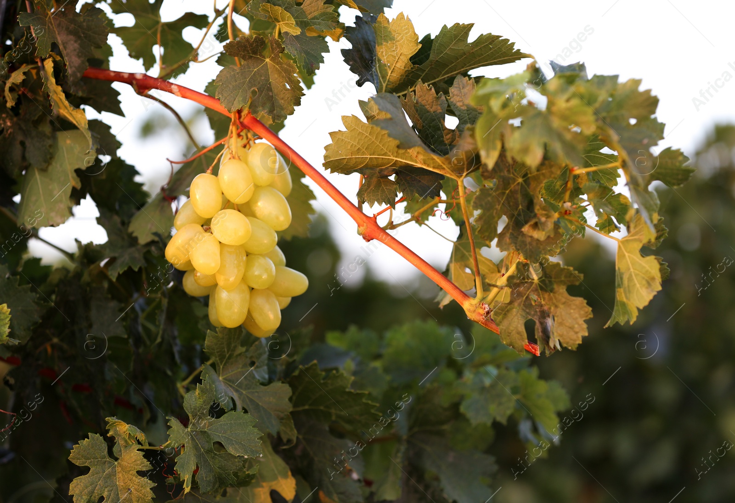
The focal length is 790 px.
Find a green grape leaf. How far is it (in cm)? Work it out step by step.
Pixel: (456, 55)
Edges: (384, 89), (511, 42)
Size in pixels = sqrt((511 - 384)**2 + (89 - 42)**2) = 135 px
Actual size ~ 8.6 cm
Distance from the camera = focal length * actual size / size in pixels = 790 * 8.6 / 135 = 50.3 cm
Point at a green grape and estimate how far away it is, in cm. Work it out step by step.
Pixel: (232, 304)
Edges: (227, 327), (240, 282)
Size in pixels = sqrt((240 - 227)**2 + (327 - 282)**2) = 47 px
Actual size ~ 3.0 cm
Distance from the camera = focal length * actual size / size in pixels = 790 * 3.0 / 47 = 50.4 cm
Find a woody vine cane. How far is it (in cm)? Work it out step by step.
Pixel: (337, 196)
Edges: (91, 67), (536, 351)
Size in pixels = sqrt((536 - 91)**2 + (351 - 67)**2) = 528 px
Actual size ~ 31.4 cm
Distance from the camera = focal length * actual size / size in pixels = 790 * 31.4 / 528 = 47.0 cm
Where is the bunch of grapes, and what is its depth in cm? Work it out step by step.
Pixel: (239, 240)
Edges: (237, 145), (239, 324)
Size in pixels = sqrt((239 - 237)**2 + (324 - 145)**2) = 179 px
Actual size ~ 11.3 cm
Distance from the camera = focal length * actual size / size in pixels = 790 * 11.3 / 179 = 49.9 cm
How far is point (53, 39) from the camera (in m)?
0.494
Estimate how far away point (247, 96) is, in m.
0.466
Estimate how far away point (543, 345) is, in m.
0.447
